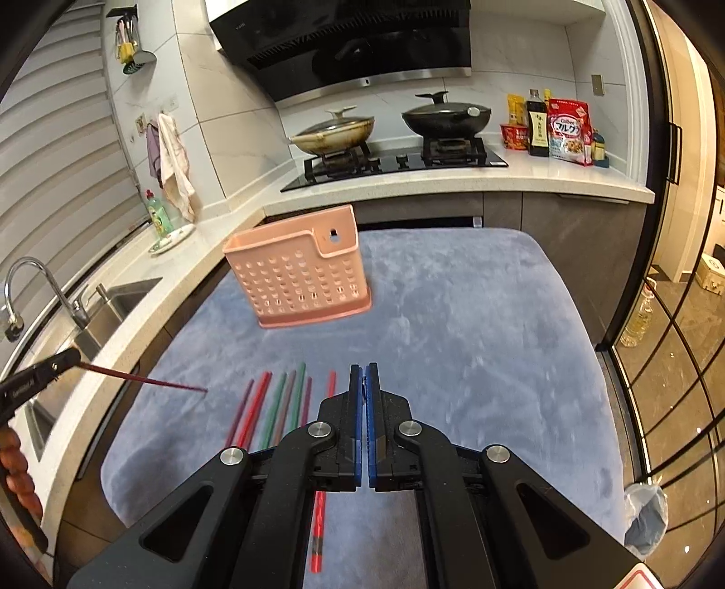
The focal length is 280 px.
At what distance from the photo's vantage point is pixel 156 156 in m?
0.69

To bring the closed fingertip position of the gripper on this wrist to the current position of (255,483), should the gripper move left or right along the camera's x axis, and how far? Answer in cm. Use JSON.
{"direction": "left", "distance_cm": 3.1}

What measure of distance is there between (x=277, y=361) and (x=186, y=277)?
1.190 ft

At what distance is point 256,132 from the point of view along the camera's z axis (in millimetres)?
965

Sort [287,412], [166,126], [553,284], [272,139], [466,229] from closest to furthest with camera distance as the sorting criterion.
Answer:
[287,412] < [553,284] < [466,229] < [166,126] < [272,139]

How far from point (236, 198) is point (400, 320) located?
0.81m

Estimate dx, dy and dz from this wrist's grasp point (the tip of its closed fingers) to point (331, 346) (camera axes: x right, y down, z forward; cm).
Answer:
(-4.6, 2.1, 25.1)

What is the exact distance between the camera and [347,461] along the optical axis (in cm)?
7.0

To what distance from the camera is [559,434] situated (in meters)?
0.21

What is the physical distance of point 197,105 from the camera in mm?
631

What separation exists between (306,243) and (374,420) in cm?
28.9

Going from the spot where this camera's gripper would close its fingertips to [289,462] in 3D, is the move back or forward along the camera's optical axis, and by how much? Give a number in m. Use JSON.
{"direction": "back", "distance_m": 0.066}

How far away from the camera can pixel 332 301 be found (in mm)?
405

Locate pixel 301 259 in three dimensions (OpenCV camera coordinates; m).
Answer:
(-0.082, -0.058, 0.357)

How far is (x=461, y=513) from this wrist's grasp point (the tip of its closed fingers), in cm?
8.6

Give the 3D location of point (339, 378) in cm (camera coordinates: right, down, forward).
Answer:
(-3.1, 9.1, 33.7)

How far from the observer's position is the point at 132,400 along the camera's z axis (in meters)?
0.38

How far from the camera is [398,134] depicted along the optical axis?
1.11 m

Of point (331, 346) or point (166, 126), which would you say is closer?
point (331, 346)

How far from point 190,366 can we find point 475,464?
463 mm

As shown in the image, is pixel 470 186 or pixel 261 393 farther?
pixel 470 186

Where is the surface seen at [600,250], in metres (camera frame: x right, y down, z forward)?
(0.789, -0.181, 0.679)

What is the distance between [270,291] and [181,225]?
856 mm

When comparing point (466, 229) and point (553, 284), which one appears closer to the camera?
point (553, 284)

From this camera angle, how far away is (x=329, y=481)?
66mm

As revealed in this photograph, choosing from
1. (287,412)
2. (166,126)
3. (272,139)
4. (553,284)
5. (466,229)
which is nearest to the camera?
(287,412)

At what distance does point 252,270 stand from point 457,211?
0.60m
